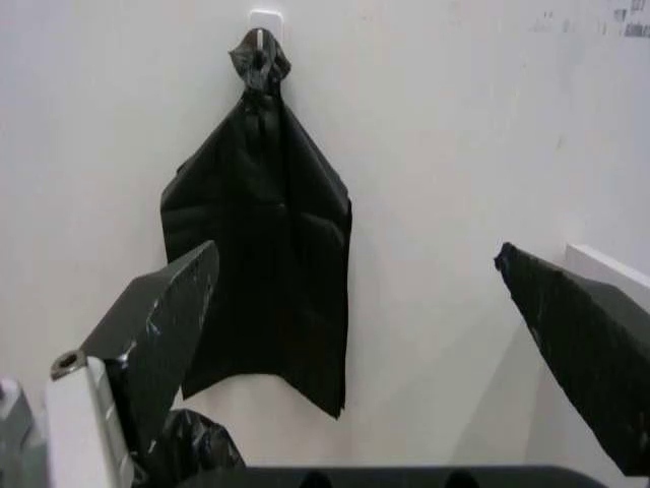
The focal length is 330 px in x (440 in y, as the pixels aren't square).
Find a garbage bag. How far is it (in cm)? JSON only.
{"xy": [258, 192], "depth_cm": 51.4}
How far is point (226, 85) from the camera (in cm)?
50.2
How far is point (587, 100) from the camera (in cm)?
48.8
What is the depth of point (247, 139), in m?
0.49
